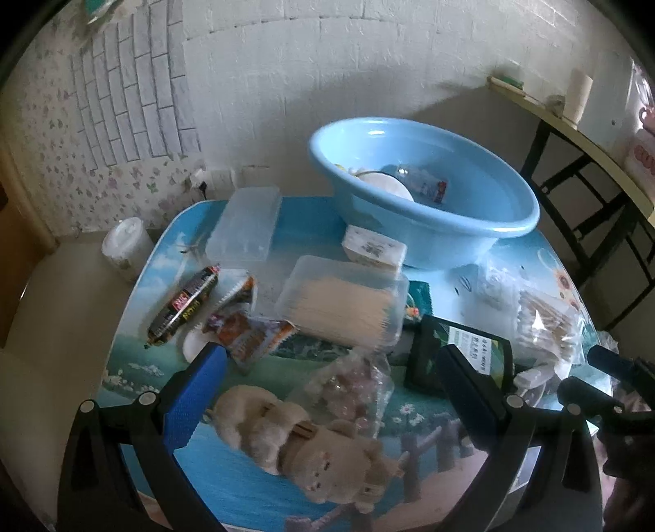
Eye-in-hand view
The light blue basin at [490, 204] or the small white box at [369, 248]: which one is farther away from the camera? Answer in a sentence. Checking the light blue basin at [490, 204] against the small white box at [369, 248], the farther from the camera turns out to be the light blue basin.
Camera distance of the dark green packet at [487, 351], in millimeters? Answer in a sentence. Looking through the camera, the dark green packet at [487, 351] is about 162 millimeters away.
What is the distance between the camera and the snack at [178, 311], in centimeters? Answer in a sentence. Looking through the camera, the snack at [178, 311] is about 18.2 centimeters away.
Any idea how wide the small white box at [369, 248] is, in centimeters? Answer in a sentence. The small white box at [369, 248] is roughly 2.5 centimeters across.
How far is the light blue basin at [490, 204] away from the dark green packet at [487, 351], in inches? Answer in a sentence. The distance from the light blue basin at [490, 204] to the dark green packet at [487, 351] is 7.7 inches.
